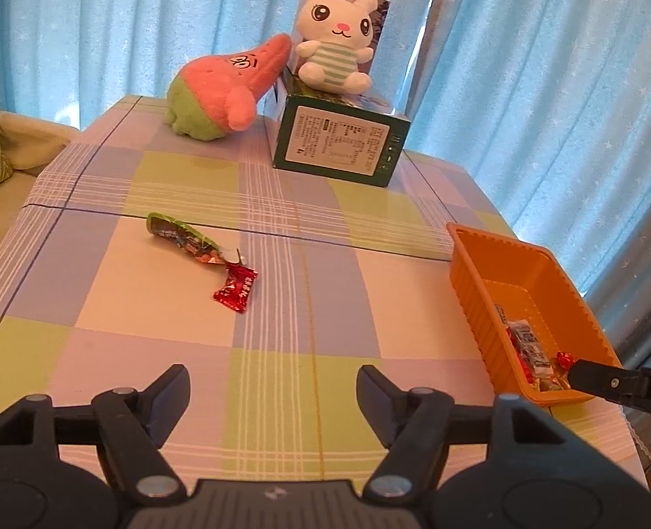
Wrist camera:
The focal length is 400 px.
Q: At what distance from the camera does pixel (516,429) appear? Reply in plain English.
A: About 3.3 inches from the camera.
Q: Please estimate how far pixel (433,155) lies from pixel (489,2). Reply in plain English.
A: About 17.0 inches apart.
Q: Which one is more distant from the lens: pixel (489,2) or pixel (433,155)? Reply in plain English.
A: Pixel (433,155) sits farther back.
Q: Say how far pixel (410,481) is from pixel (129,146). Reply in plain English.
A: 25.0 inches or so.
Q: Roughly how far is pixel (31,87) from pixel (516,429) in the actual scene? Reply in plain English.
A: It comes to 57.0 inches.
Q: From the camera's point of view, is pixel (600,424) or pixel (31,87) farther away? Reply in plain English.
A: I'd go with pixel (31,87).
